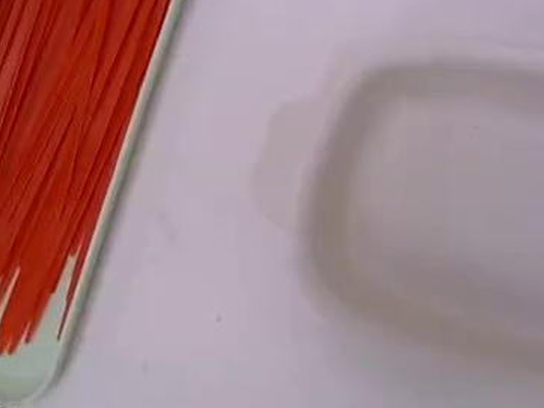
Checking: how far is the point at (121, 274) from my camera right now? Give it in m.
Around 0.339 m.
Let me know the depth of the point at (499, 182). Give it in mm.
Around 296 mm.
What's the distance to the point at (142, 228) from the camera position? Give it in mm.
Around 338 mm.
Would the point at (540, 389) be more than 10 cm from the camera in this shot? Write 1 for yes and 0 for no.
1
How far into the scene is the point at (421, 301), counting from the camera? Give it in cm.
Around 29.9 cm.
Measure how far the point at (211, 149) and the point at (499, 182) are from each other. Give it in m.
Around 0.155 m.
